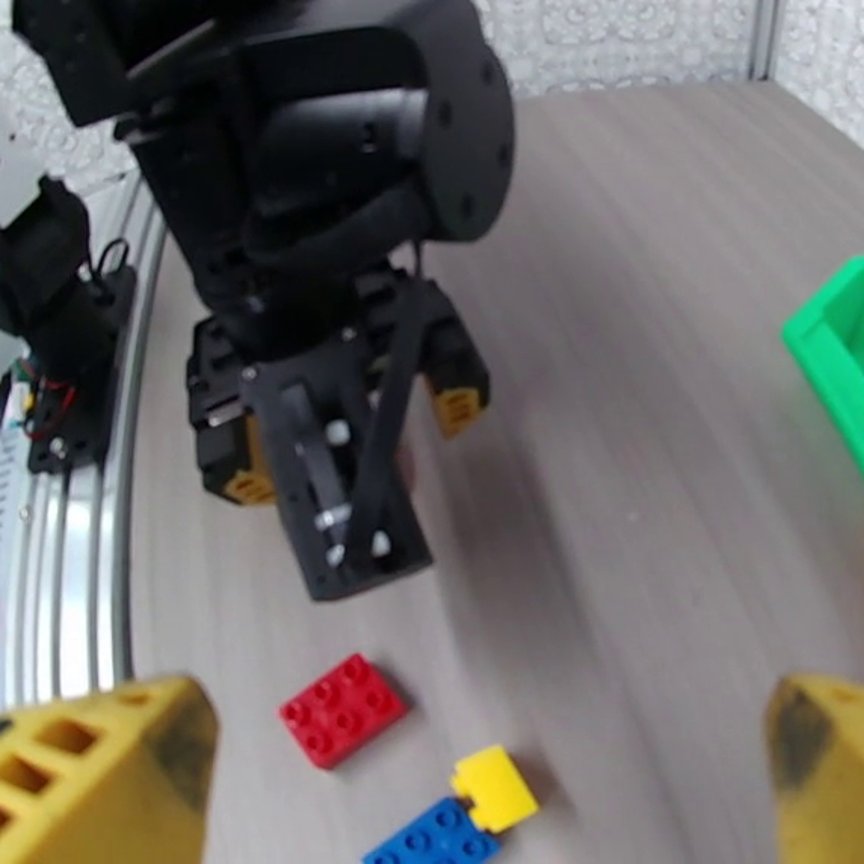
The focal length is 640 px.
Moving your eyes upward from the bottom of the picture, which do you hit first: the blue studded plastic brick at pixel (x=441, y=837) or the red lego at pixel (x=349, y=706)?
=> The blue studded plastic brick.
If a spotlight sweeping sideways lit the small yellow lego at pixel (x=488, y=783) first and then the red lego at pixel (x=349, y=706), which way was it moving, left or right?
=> Left.
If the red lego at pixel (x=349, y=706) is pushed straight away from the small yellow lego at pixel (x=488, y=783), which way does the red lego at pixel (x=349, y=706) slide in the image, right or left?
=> Left.
